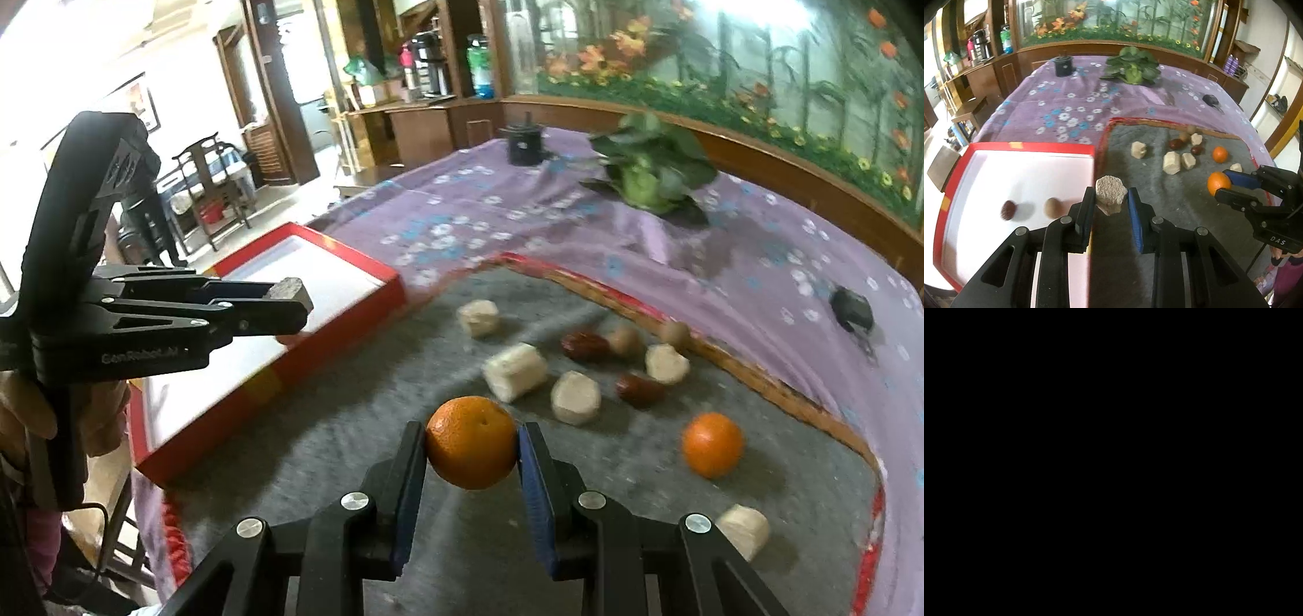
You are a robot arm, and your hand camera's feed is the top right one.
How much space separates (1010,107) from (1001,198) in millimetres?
256

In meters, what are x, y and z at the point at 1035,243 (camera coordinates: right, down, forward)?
(-0.041, 0.047, 0.061)

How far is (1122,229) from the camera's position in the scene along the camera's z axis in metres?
0.168

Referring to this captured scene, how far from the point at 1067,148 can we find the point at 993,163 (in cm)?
14.8

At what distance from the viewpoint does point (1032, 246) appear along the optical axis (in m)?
0.060

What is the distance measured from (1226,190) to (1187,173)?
0.108 metres

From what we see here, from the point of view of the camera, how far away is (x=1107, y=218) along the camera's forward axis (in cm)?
17.6

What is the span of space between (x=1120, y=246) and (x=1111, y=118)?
22.7 centimetres

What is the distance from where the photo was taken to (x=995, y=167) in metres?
0.201

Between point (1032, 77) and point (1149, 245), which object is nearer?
point (1149, 245)

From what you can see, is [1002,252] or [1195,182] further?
[1195,182]

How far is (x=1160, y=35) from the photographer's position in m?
0.990

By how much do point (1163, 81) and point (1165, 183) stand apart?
40.9 cm

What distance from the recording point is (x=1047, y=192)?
0.188m

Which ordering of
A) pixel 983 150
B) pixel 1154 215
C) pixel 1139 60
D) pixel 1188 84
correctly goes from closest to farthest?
pixel 1154 215, pixel 983 150, pixel 1139 60, pixel 1188 84

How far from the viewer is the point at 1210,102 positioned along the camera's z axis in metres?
0.408

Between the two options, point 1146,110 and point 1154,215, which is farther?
point 1146,110

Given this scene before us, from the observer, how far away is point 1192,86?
494mm

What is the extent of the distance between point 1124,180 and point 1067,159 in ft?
0.306

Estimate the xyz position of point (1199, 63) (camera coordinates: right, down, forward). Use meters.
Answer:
(0.839, -0.884, 1.093)

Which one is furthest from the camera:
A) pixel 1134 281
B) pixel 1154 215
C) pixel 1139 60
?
pixel 1139 60

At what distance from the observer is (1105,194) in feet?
0.376

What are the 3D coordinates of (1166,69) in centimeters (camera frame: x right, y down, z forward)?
(24.3, -38.1, 57.1)
